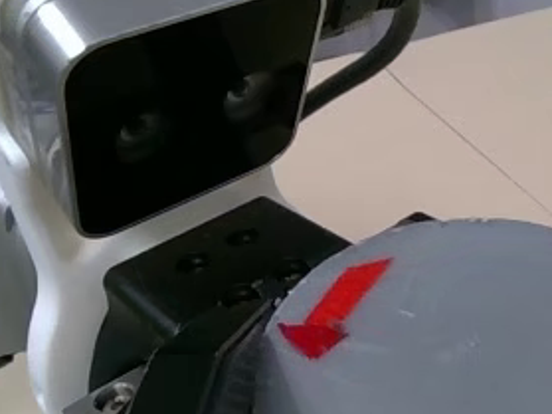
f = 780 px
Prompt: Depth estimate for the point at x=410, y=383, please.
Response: 78 mm.

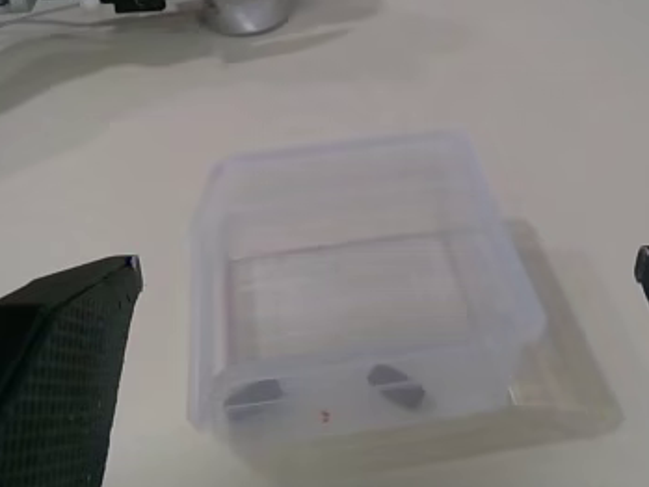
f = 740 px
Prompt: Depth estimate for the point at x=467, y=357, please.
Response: 256 mm.

